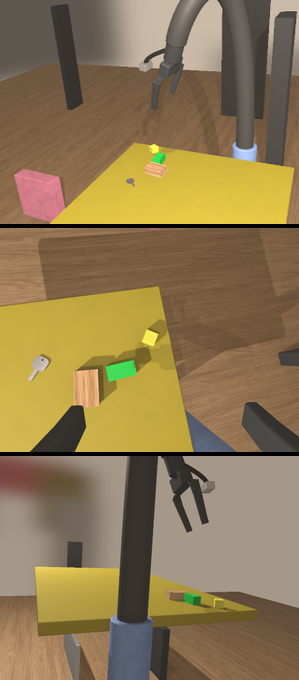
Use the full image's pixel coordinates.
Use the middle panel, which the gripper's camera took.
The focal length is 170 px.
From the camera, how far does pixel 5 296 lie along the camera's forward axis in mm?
1158

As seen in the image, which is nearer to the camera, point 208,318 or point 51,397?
point 51,397

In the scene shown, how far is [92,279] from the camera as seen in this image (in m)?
1.273

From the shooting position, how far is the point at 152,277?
135.9cm

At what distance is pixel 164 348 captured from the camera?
1.176ft

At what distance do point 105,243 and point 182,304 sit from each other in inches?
30.57

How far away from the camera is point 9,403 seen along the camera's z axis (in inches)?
11.77

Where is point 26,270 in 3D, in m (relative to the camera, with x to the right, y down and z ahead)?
(-0.884, -0.498, 1.198)

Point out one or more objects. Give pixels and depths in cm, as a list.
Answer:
- key (39,366): 31.0 cm
- block (149,338): 32.9 cm

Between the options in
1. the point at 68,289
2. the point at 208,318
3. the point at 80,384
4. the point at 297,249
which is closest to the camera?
the point at 80,384

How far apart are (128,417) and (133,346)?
14.2 cm

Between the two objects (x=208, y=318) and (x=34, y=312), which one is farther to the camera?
(x=208, y=318)

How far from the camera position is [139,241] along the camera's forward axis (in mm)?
1370

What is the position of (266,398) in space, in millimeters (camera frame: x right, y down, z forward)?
(1003, 498, 1429)

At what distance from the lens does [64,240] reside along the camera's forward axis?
1.266 m

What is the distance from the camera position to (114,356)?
0.339 metres

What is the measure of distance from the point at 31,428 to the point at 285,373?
186.5cm

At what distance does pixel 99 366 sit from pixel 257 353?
1.537m
